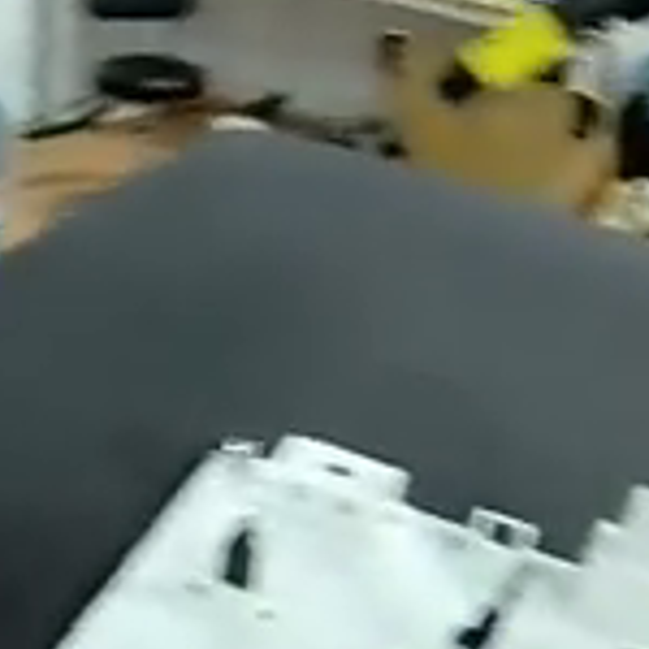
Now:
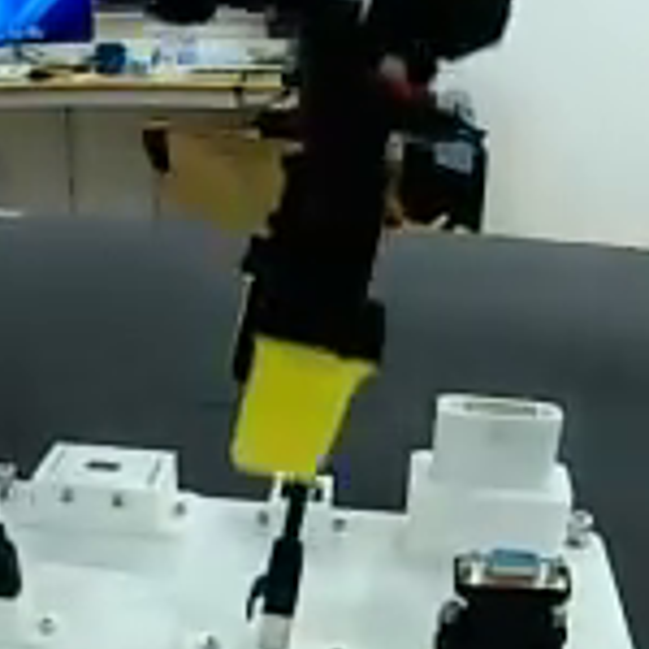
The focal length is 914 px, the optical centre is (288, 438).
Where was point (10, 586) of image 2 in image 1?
[247, 579]
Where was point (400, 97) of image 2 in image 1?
moved
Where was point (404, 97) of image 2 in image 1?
moved
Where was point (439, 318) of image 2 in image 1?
[641, 349]
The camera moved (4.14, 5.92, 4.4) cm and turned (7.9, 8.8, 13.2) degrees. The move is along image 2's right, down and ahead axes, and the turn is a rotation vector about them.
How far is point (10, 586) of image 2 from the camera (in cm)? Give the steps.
Same point in image 1: (247, 579)
Lens distortion: too large to triangulate
Depth by eye ~ 28.0 cm
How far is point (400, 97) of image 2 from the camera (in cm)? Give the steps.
Same point in image 1: it moved, so can't triangulate
Depth by eye ~ 20.0 cm
